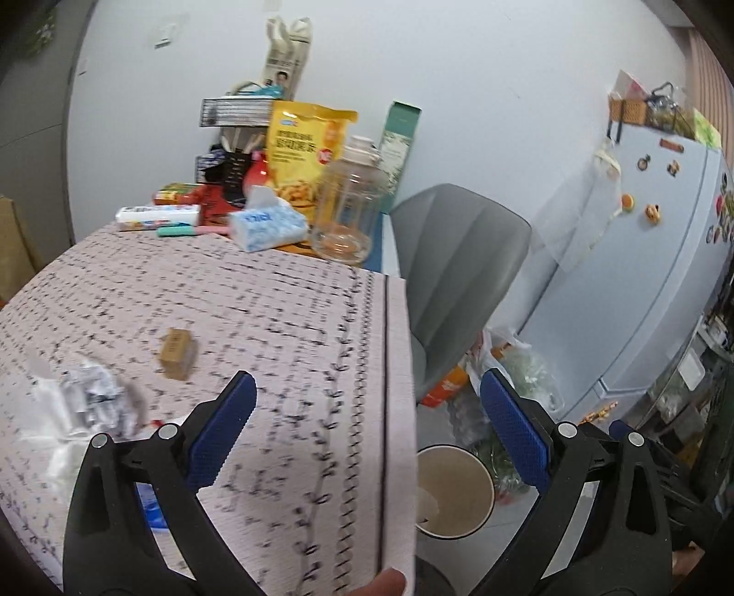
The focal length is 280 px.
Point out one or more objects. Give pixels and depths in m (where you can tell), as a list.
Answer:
- yellow bag [303,146]: 0.572 m
- clear jar [349,201]
- small brown box [177,351]: 0.229 m
- fridge [652,256]
- table [275,320]: 0.351 m
- tissue pack [269,224]: 0.475 m

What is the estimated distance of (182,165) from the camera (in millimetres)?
855

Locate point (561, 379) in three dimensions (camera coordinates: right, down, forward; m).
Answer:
(0.723, 0.318, 0.828)

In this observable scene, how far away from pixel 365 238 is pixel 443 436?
94.9 centimetres

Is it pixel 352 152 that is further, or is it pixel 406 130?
pixel 406 130

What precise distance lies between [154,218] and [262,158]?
310 millimetres

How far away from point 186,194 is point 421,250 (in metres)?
0.669

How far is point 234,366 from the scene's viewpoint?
0.274 metres

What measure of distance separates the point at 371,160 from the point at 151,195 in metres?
1.087

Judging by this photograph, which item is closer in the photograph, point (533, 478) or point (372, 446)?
point (533, 478)

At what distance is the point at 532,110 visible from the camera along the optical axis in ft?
2.258

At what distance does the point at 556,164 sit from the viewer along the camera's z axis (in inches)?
30.50

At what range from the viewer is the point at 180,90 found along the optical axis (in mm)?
689

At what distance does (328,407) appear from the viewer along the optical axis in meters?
0.268

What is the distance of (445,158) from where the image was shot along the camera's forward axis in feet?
2.695

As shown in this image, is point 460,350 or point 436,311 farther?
point 436,311

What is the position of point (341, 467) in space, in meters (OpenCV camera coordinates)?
(-0.023, 0.154, 0.216)

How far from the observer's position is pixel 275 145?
0.559m
